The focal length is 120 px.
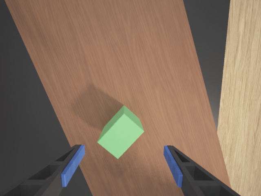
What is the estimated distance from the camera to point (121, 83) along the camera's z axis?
0.739 ft

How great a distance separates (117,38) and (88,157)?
23.6cm

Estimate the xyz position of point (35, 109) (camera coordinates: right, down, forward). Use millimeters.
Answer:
(-178, 21, 224)

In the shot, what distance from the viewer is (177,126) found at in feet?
0.793

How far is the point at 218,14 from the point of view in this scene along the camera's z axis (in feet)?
0.717

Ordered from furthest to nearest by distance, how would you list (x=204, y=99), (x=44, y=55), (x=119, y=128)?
(x=204, y=99) → (x=44, y=55) → (x=119, y=128)

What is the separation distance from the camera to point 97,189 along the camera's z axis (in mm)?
251

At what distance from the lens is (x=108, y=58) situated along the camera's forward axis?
0.718 feet

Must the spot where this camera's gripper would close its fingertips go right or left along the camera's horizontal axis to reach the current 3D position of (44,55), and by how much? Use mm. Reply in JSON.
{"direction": "left", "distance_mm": 148}

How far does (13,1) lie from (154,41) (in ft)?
0.804

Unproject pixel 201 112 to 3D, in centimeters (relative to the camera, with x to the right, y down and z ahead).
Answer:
(14.1, 2.8, 24.0)

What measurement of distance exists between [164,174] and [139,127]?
0.153 meters

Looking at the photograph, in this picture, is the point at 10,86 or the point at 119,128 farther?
the point at 10,86

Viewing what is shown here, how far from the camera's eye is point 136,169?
0.819ft

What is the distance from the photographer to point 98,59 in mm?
218

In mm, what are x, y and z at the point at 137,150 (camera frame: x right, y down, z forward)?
(14, 106, 244)

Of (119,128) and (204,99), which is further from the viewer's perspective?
(204,99)

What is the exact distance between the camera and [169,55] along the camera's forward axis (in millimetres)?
223

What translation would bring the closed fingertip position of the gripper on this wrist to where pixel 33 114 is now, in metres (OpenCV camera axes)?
(-0.177, -0.009, 0.130)

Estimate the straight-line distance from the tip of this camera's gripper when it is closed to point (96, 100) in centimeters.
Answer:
14.9

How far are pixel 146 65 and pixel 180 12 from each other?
110mm

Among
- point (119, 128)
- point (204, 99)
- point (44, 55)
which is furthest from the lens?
point (204, 99)

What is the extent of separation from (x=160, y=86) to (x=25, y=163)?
0.303 m

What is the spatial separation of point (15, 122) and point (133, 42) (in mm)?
265

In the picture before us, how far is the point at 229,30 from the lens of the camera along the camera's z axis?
834 mm
